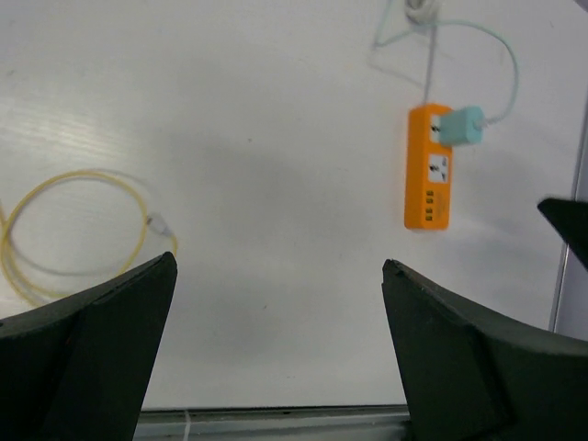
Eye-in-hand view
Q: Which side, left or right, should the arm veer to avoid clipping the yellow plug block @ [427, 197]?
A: left
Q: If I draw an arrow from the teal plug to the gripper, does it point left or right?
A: left
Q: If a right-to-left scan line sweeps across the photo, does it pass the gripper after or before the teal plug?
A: after
